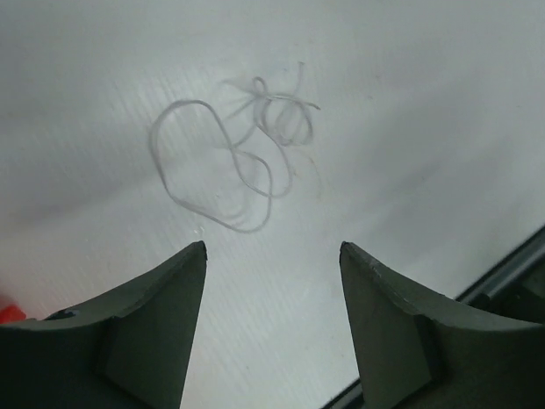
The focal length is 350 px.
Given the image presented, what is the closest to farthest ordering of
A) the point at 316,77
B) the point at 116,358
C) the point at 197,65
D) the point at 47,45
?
the point at 116,358 < the point at 47,45 < the point at 197,65 < the point at 316,77

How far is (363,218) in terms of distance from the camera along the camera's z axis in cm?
29.5

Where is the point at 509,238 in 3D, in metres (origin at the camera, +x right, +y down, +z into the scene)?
(0.298, 0.042, 0.424)

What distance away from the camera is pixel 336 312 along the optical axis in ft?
1.01

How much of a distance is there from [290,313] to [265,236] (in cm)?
7.6

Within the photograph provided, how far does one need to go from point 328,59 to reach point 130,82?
13.4 cm

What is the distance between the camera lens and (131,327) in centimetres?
7.4

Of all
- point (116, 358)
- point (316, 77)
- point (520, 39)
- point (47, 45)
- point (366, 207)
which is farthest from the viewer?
point (520, 39)

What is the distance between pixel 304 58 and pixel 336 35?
1.21 inches

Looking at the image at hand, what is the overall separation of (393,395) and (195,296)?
0.251 feet

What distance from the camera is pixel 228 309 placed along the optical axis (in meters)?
0.25

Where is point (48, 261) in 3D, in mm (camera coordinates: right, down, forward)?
(-124, 32, 189)

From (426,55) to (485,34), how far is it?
0.265ft

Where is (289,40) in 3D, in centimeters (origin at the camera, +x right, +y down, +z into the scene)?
(1.1, -10.7, 22.5)

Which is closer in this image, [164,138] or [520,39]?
[164,138]

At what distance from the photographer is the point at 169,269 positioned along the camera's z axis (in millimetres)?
109

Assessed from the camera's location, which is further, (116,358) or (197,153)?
(197,153)

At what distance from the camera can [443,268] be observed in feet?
1.22

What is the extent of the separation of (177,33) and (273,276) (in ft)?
0.58

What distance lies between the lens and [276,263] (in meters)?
0.26

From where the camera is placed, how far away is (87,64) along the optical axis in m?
0.18

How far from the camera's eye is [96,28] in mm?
175

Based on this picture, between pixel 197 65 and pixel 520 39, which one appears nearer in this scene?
pixel 197 65
